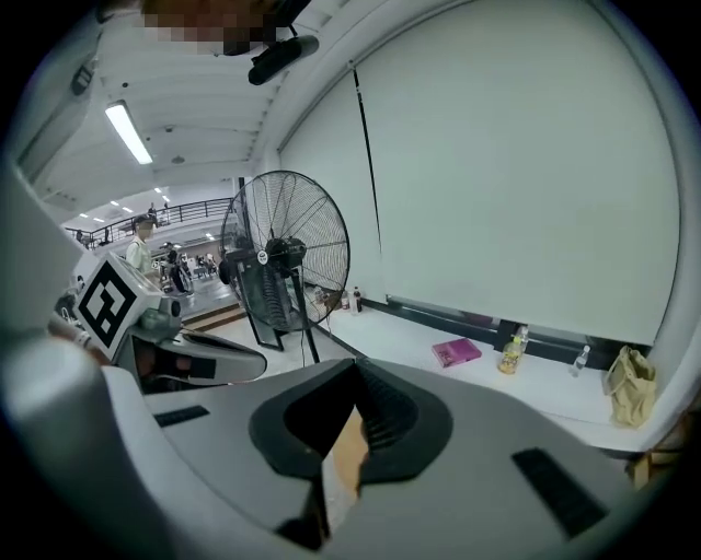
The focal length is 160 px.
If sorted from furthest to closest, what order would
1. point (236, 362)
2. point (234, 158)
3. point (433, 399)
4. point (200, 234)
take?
point (200, 234) > point (234, 158) > point (236, 362) > point (433, 399)

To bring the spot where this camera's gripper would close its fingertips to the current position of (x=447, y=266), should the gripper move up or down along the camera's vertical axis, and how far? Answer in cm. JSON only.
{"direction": "up", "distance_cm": 12.2}

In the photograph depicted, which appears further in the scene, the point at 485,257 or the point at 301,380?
the point at 485,257

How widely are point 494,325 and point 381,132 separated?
58.59 inches

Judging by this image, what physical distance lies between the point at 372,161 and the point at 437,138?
0.470 m

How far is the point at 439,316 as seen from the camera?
1.153 meters

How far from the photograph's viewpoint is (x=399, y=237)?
3.441 feet

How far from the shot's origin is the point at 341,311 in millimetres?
1607

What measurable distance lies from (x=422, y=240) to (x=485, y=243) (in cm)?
35.3

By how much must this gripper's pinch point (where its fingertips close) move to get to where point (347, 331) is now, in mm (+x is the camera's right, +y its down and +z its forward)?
(-40, 423, 1331)

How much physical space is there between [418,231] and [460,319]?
2.317 ft

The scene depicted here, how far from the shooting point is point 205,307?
2.435m

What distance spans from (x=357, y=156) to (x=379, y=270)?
902mm

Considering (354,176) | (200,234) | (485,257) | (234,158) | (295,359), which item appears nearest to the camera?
(485,257)

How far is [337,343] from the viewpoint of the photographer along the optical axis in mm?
1699

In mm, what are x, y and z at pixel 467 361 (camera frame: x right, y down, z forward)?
(626, 456, 751)

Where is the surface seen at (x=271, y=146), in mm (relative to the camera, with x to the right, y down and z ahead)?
(-1246, -2021, 1978)

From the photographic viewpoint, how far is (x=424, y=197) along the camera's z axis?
0.843 metres

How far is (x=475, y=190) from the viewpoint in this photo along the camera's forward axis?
2.088ft

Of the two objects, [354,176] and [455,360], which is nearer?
[455,360]

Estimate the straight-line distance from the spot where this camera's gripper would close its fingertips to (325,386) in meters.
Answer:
0.034

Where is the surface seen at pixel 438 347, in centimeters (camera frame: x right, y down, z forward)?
(50.8, 40.9, 88.2)

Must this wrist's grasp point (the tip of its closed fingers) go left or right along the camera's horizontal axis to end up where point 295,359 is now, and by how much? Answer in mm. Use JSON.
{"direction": "left", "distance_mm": 567}

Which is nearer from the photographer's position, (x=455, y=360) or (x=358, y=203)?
(x=455, y=360)

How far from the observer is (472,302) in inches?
30.90

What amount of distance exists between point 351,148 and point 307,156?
2.501 feet

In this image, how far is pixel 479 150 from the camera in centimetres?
55.3
